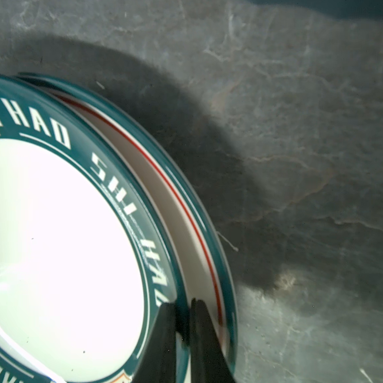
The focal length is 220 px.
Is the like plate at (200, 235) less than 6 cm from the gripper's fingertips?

Yep

